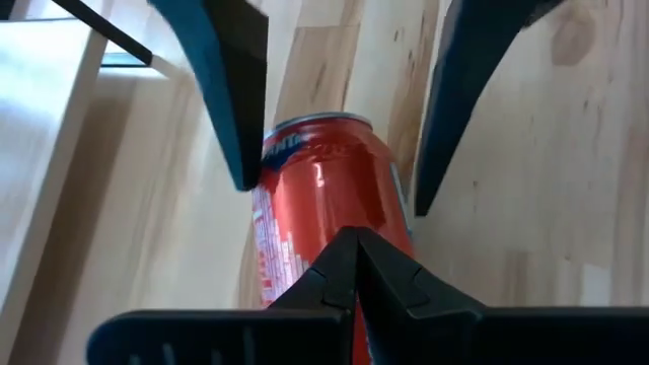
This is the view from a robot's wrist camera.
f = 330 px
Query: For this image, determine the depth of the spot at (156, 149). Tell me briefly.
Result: The distance from the camera to the spot at (156, 149) is 9.1 in.
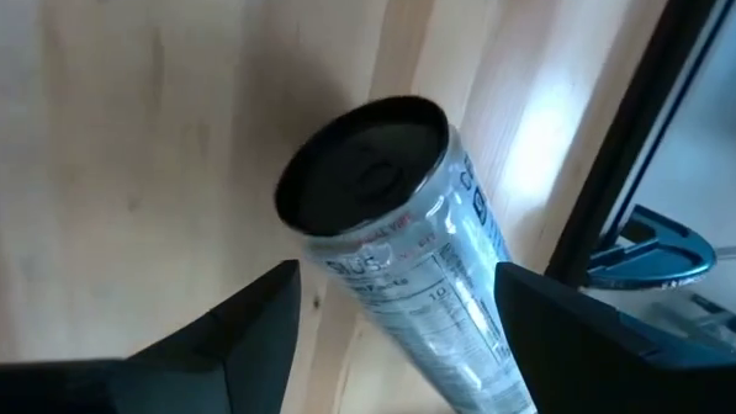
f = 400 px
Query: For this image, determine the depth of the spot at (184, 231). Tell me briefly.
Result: The distance from the camera to the spot at (184, 231) is 5.3 in.
